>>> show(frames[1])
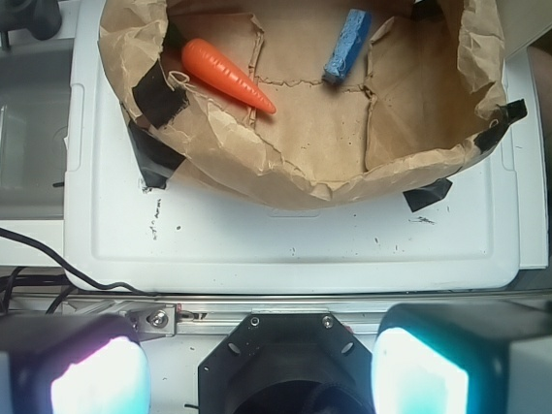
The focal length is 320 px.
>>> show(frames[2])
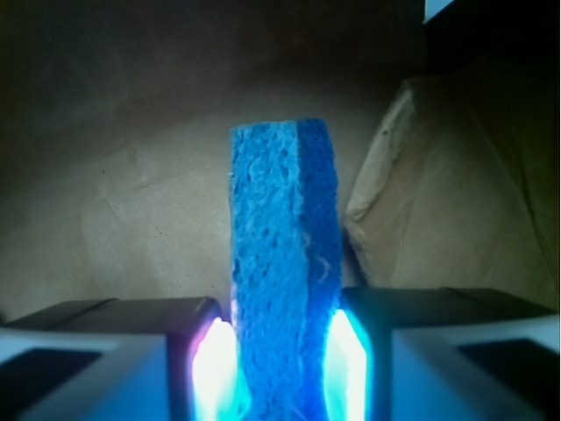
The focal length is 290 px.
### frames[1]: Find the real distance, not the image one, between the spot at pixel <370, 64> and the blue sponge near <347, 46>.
3.0 centimeters

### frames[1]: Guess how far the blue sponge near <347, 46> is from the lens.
27.5 centimeters

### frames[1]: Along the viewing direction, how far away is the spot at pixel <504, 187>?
30.0 centimeters

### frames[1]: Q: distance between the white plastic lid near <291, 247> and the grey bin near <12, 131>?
28.9 centimeters

